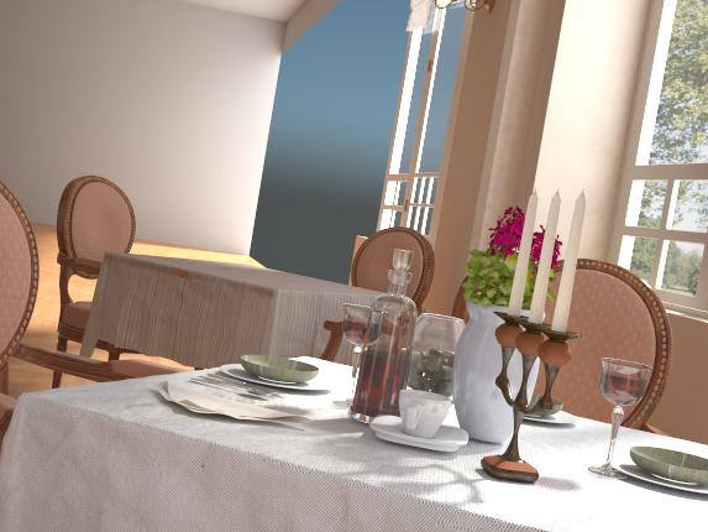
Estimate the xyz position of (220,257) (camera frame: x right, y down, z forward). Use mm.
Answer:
(-2036, -122, 16751)

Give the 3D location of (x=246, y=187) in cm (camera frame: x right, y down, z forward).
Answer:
(-183, -133, 1864)

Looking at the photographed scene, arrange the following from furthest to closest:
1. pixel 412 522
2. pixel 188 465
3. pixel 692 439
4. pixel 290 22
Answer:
1. pixel 290 22
2. pixel 692 439
3. pixel 188 465
4. pixel 412 522

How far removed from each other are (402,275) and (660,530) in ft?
1.51

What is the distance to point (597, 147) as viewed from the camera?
14.2ft

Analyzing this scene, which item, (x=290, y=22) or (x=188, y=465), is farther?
(x=290, y=22)

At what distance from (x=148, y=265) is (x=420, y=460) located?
2596 mm

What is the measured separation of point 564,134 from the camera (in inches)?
170

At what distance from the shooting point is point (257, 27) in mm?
18471

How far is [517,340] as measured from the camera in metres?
1.21

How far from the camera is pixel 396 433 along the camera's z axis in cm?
127

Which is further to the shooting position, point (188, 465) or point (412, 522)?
point (188, 465)

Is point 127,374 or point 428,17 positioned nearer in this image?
point 127,374

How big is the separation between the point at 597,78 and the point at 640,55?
21 centimetres

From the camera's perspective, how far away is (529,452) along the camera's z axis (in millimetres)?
1387

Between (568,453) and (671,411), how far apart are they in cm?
208

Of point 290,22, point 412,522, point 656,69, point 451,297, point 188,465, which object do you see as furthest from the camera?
point 290,22

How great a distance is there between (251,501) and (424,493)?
0.18 m

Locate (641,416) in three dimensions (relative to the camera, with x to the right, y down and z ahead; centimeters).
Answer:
(58, 30, 221)

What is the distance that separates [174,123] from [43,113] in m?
2.11

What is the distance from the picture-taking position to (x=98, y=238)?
440cm

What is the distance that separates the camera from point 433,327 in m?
1.47

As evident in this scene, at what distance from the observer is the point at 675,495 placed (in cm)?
127
